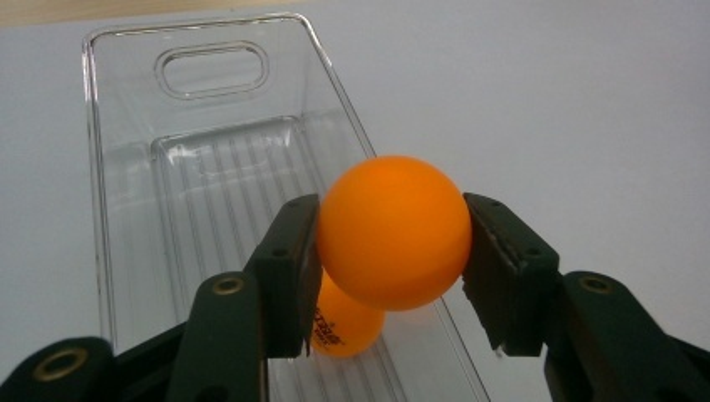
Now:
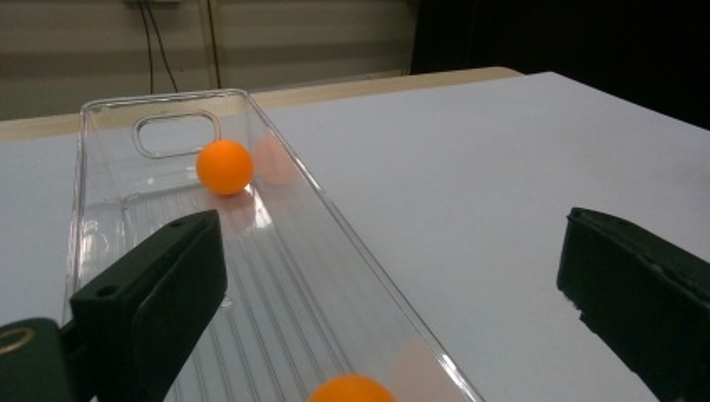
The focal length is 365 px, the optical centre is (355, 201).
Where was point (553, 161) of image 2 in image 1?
[669, 125]
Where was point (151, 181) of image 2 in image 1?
[181, 121]
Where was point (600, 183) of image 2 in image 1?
out of view
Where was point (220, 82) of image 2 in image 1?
out of view
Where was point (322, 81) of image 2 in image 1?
out of view
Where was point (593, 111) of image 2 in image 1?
out of view
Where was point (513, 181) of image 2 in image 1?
[615, 154]
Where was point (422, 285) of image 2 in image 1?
hidden
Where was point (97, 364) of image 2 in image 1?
on the gripper
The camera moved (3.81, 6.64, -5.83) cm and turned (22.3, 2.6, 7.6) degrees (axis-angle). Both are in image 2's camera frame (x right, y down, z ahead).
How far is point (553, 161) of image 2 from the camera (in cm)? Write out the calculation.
Same point in image 1: (669, 125)
Lens distortion: small
With the camera's turn undone = (669, 125) rotated by (-22.3, -2.6, -7.6) degrees = (631, 231)
Disparity in x = 631 - 553 = 78 px
Pixels from centre = 631 - 355 = 276 px
Depth = (focal length · move right - pixels from centre · move ahead) / disparity = (365 · 3.81 - 276 · (-5.83)) / 78 = (1390.65 - (-1609.08)) / 78 = 2999.73 / 78 = 38.5 cm
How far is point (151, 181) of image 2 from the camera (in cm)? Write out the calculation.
Same point in image 1: (181, 121)
Lens distortion: small
With the camera's turn undone = (181, 121) rotated by (-22.3, -2.6, -7.6) degrees = (160, 290)
Disparity in y = 290 - 181 = 109 px
Pixels from centre = 290 - 201 = 89 px
Depth = (focal length · move down - pixels from centre · move ahead) / disparity = (365 · 6.64 - 89 · (-5.83)) / 109 = (2423.6 - (-518.87)) / 109 = 2942.47 / 109 = 27.0 cm
